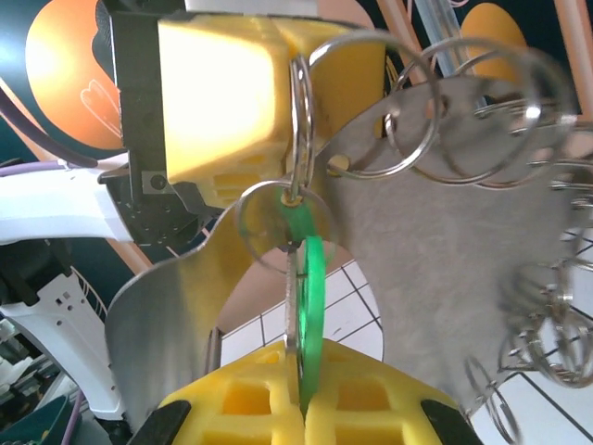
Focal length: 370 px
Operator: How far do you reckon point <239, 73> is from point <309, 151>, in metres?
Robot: approximately 0.018 m
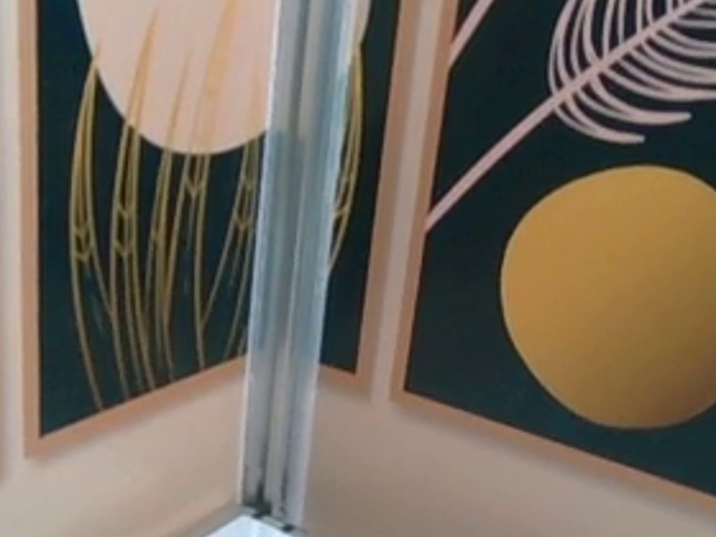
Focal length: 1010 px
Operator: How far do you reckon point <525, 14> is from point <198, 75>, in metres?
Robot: approximately 0.214 m
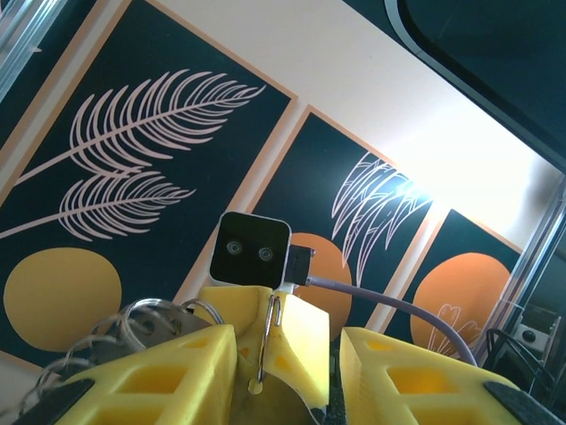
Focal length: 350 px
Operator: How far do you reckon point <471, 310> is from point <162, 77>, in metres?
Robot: approximately 0.759 m
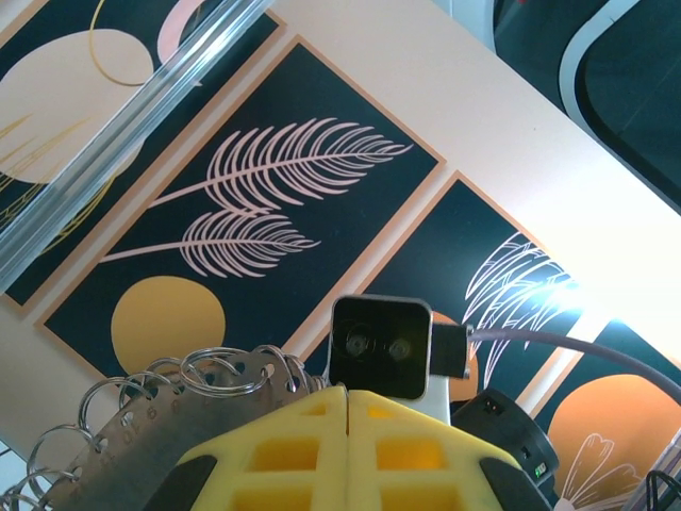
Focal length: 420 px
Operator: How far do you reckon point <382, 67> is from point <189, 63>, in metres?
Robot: approximately 0.311 m
